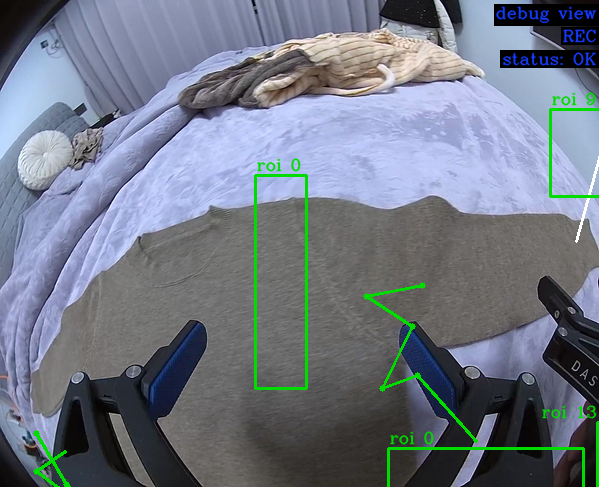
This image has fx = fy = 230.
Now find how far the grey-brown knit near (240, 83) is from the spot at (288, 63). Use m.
about 0.129m
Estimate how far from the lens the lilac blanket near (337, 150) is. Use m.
about 0.284m
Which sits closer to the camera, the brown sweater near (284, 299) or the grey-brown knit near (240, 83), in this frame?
the brown sweater
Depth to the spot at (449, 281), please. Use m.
about 0.181m
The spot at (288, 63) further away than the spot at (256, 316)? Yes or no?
yes
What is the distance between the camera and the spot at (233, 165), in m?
about 0.322m
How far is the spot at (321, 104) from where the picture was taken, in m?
about 0.352m
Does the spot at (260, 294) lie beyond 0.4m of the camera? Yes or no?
no
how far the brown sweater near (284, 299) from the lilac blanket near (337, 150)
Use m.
about 0.207m
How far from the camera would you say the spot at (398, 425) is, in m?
about 0.130m
